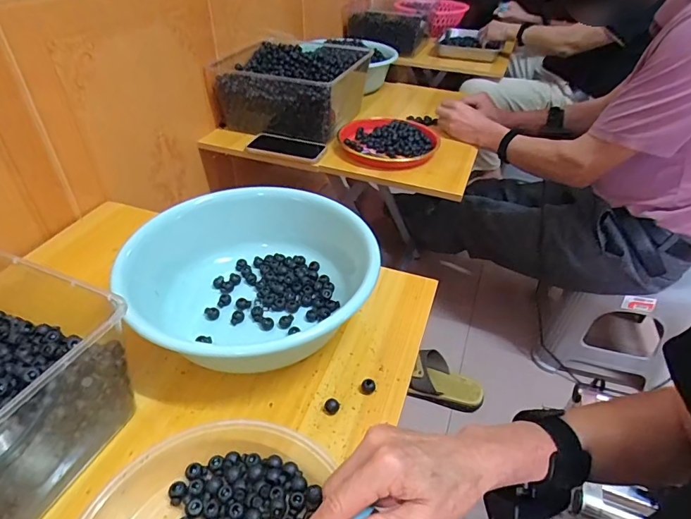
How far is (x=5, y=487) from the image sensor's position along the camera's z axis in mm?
329

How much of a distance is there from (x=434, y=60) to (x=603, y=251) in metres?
0.858

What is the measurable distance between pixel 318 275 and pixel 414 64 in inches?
42.84

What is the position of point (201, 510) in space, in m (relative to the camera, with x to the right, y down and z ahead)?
(-0.125, 0.217, 0.375)

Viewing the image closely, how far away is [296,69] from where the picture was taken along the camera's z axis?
3.370 ft

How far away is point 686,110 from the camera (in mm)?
677

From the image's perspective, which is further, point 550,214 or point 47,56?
point 550,214

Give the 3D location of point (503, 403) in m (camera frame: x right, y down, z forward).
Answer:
(0.398, 0.362, 1.089)

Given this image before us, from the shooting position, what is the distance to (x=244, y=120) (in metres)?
0.971

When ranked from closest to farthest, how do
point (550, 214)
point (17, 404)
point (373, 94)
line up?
point (17, 404) < point (550, 214) < point (373, 94)

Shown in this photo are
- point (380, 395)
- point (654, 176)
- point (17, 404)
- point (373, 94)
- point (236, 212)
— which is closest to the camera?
point (17, 404)

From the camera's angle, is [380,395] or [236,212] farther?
[236,212]

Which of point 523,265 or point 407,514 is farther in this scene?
point 523,265

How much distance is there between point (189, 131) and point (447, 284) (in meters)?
0.869

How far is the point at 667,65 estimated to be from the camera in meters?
0.662

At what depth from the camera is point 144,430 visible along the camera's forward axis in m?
0.445

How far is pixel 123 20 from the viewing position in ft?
2.318

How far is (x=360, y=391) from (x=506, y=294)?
950mm

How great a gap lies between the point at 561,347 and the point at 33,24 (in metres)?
1.189

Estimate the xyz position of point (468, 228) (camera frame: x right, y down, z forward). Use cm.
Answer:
(31.1, -7.7, 109.3)

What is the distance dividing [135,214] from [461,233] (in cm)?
75.9

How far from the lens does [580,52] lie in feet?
4.385

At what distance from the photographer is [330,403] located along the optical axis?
46.0cm
